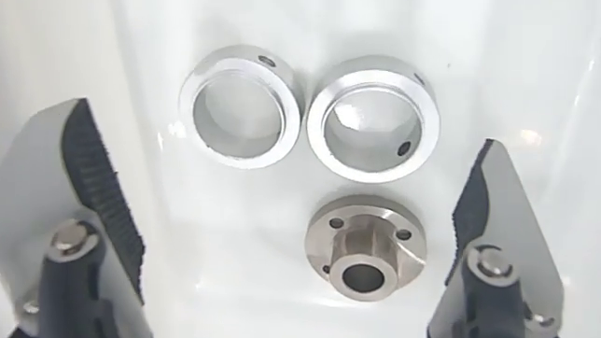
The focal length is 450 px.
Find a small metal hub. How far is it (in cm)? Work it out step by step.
Location: (362, 244)
Edge pixels: (331, 283), (401, 207)
Size in pixels = √((401 - 331)² + (283 - 207)²) = 103 px
Actual size ≈ 4.5 cm
Distance from the camera = focal length · actual size / size in pixels = 450 · 4.5 / 103 = 19.7 cm
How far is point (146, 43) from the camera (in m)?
0.181
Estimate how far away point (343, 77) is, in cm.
16.4
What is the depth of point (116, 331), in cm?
7.9
